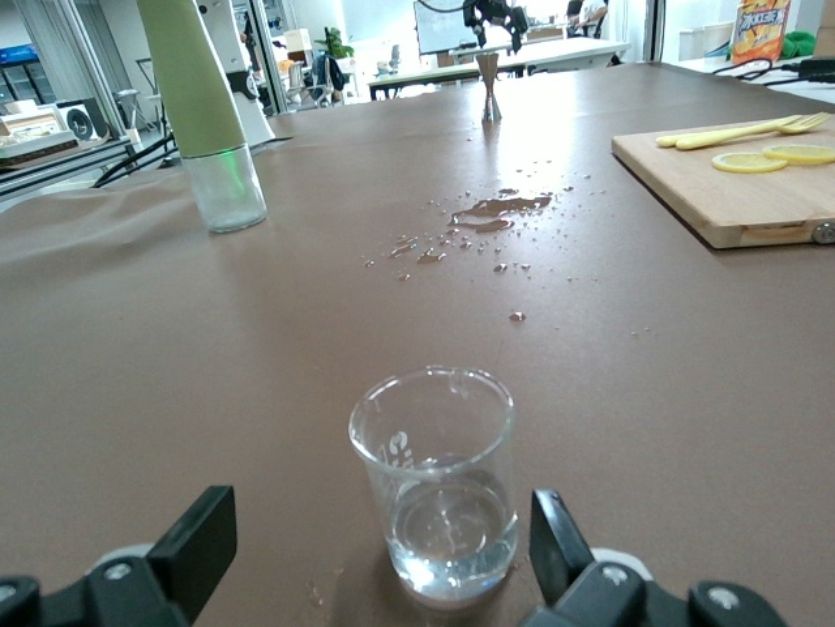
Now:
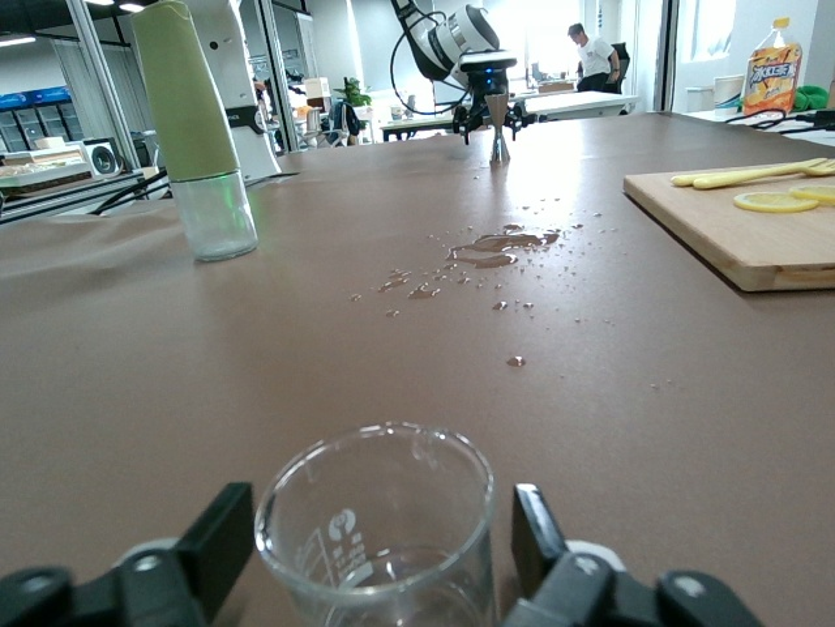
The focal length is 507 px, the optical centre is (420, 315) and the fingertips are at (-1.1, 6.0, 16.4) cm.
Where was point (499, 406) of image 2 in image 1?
[504, 355]
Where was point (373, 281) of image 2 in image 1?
[383, 248]
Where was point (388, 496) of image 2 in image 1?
[431, 421]
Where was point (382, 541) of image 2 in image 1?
[427, 454]
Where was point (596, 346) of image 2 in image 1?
[586, 301]
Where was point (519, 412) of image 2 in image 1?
[522, 358]
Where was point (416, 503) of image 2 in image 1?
[452, 424]
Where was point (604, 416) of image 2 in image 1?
[592, 359]
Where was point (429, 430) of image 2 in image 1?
[461, 370]
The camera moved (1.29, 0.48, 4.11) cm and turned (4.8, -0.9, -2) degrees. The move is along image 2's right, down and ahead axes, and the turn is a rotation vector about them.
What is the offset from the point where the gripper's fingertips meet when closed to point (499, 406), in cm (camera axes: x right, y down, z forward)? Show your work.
Match in image 1: (504, 355)
Lens distortion: small
Without the rotation = (504, 355) rotated by (-4.8, 0.9, 2) degrees = (511, 401)
Parallax in x = 511 - 499 = 12 px
Pixels from centre = 511 - 420 = 91 px
Depth = (focal length * move right - pixels from centre * move ahead) / parallax = (507 * 1.29 - 91 * 4.11) / 12 = (654.03 - 374.01) / 12 = 280.02 / 12 = 23.3 cm
Right of the camera = (x - centre x) * depth / focal length = (499 - 420) * 23.3 / 507 = 3.6 cm
Down from the camera = (y - centre y) * depth / focal length = (406 - 315) * 23.3 / 507 = 4.2 cm
Offset = (right, down, depth) - fingertips = (3.6, 4.2, 23.3) - (-1.1, 6.0, 16.4) = (4.7, -1.8, 6.9) cm
Would closing now pinch that exact spot? no
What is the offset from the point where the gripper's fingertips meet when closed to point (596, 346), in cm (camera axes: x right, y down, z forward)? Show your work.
Match in image 1: (586, 301)
Lens distortion: small
Without the rotation = (586, 301) rotated by (-4.8, 0.9, 2) degrees = (595, 350)
Parallax in y = 350 - 346 = 4 px, too small to triangulate
Estimated depth ≈ 27.0 cm
Right of the camera = (x - centre x) * depth / focal length = (596 - 420) * 27.0 / 507 = 9.4 cm
Down from the camera = (y - centre y) * depth / focal length = (346 - 315) * 27.0 / 507 = 1.7 cm
Offset = (right, down, depth) - fingertips = (9.4, 1.7, 27.0) - (-1.1, 6.0, 16.4) = (10.5, -4.3, 10.6) cm
Would closing now pinch that exact spot? no
